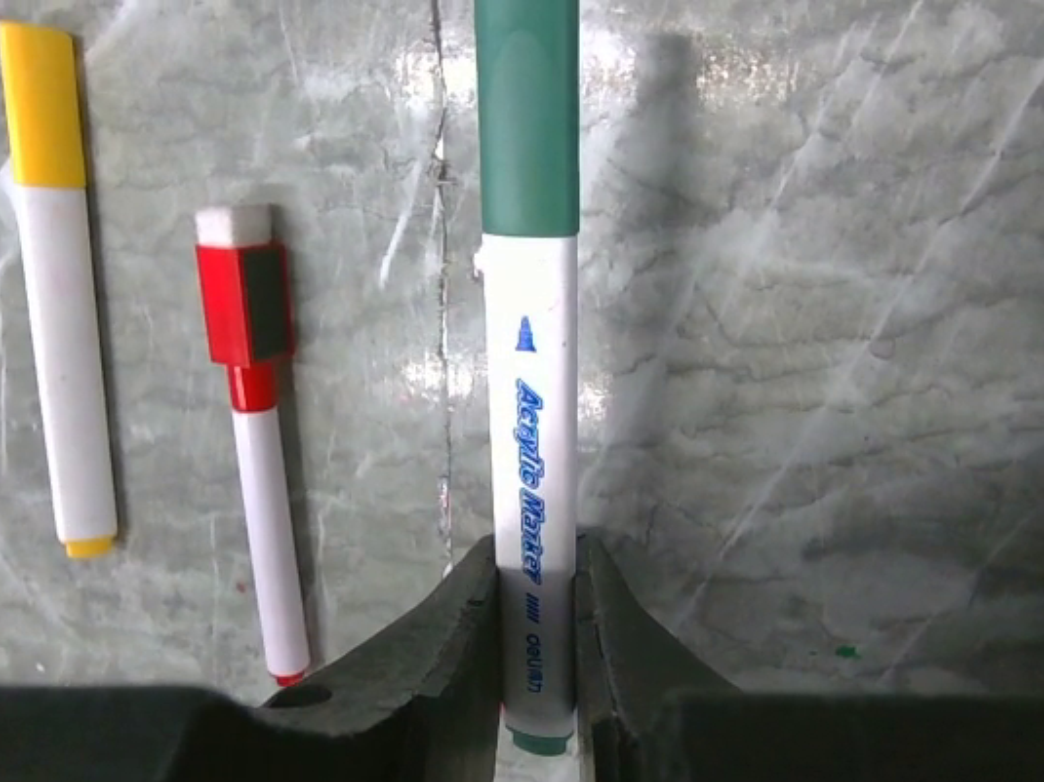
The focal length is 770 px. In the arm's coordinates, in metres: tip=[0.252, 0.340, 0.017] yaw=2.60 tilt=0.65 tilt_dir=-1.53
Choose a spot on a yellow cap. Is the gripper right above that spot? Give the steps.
Yellow cap: pixel (38, 53)
Going straight down, the gripper lands at: (550, 548)
Offset right in the image ≈ -0.106 m
Offset up in the image ≈ 0.094 m
Image right, in the arm's axes = (cos(yaw), sin(yaw)) = (cos(2.60), sin(2.60)) = (-0.857, 0.516)
Image up, in the arm's axes = (-sin(yaw), cos(yaw)) = (-0.516, -0.857)
Move = offset right * image right + offset up * image up = -0.106 * (-0.857, 0.516) + 0.094 * (-0.516, -0.857) = (0.042, -0.135) m
Goal = tip + move = (0.252, 0.340) + (0.042, -0.135) = (0.294, 0.205) m
Distance to move = sqrt(0.042^2 + (-0.135)^2) = 0.141 m
Lined up (within 0.02 m)? 0.141 >= 0.02, so no
